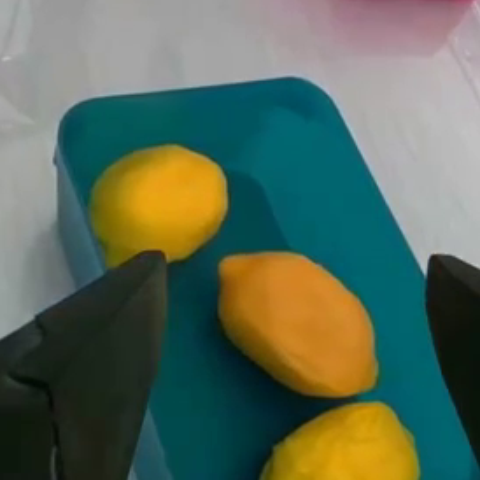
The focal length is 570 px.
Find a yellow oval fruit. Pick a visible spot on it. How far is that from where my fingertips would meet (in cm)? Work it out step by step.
Where the fingertips would meet: pixel (304, 272), depth ~ 10.9 cm
Yellow oval fruit: pixel (347, 451), depth ~ 20.7 cm
Forward = object depth - fingertip depth = 20.7 - 10.9 = 9.8 cm
Right of the fingertips ~ 2.6 cm
Down from the fingertips ~ 8.2 cm
Distance = sqrt(forward**2 + right**2 + down**2) = sqrt(9.8**2 + 2.6**2 + 8.2**2) = 13.0 cm
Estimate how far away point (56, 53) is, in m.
0.298
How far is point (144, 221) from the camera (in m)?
0.218
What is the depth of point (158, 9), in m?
0.344
